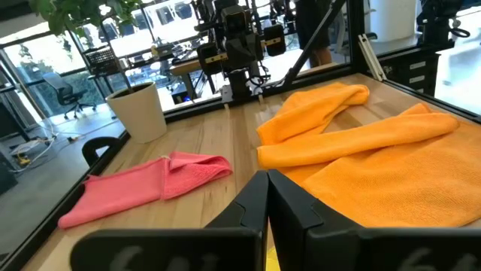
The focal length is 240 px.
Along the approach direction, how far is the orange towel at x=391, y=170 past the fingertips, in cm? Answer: 19.1 centimeters.
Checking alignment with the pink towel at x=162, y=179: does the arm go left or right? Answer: Left.
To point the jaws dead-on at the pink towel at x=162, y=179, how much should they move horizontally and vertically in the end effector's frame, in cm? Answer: Left 15.9 centimeters; down 17.0 centimeters.
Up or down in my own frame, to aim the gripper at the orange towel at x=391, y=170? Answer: Down.
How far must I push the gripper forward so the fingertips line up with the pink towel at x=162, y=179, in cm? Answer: 29.8 centimeters.
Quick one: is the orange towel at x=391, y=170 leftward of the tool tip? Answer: No.
